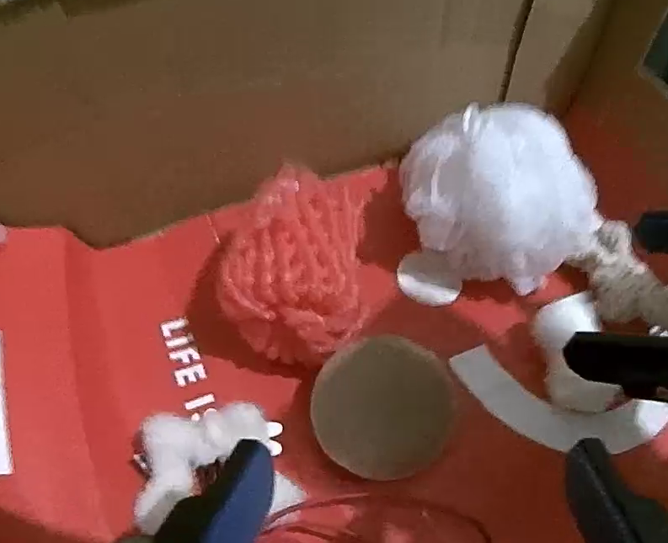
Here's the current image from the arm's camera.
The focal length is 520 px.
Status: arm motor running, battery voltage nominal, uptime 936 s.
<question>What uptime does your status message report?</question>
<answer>936 s</answer>
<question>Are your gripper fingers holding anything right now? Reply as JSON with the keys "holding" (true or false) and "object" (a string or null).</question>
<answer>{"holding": false, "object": null}</answer>
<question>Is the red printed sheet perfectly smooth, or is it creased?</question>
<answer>Creased</answer>
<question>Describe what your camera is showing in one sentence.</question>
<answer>A coral-coloured knitted item, a fluffy white pouf, a round brown disc-like object and a few other small things lie on a red surface with white printing, in front of cardboard walls.</answer>
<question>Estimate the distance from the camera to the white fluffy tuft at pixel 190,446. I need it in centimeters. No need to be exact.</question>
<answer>17 cm</answer>
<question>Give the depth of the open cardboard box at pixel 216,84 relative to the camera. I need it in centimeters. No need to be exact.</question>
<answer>21 cm</answer>
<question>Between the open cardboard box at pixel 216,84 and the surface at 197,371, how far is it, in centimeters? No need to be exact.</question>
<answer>12 cm</answer>
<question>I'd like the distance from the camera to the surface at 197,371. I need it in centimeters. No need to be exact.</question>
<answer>21 cm</answer>
